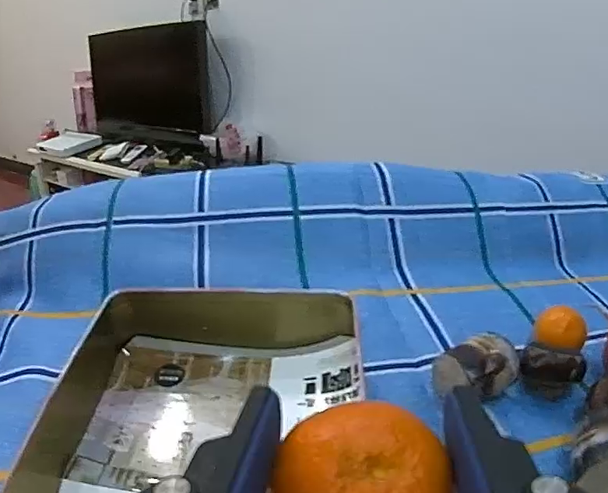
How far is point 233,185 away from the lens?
15.76 inches

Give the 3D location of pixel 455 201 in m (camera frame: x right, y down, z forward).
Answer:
(0.131, -0.041, 0.399)

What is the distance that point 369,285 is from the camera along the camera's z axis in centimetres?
35.9

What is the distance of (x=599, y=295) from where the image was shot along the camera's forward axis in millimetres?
339

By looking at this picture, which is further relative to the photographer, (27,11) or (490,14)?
(27,11)

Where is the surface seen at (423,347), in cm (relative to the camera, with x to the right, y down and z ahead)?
(7.6, 6.5, 29.3)

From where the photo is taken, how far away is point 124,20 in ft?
6.47

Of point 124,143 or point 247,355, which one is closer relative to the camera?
point 247,355

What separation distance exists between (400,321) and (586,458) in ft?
0.54

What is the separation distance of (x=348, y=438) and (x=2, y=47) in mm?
3866

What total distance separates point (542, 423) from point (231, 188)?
29.7 centimetres

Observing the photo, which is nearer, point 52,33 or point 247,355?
point 247,355

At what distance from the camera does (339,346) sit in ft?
0.92

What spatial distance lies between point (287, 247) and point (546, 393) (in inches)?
8.71

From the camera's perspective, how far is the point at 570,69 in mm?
1080

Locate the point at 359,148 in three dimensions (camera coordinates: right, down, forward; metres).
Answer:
(0.179, -0.329, 1.553)

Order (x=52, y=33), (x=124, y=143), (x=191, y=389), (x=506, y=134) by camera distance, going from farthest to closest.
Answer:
(x=52, y=33), (x=124, y=143), (x=506, y=134), (x=191, y=389)

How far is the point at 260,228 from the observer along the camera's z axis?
381 mm

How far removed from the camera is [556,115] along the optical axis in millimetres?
1153

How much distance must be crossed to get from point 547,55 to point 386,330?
1155 mm

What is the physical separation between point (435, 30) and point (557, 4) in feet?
1.22

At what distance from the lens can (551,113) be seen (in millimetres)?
1159

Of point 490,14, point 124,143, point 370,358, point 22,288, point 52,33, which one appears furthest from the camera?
point 52,33
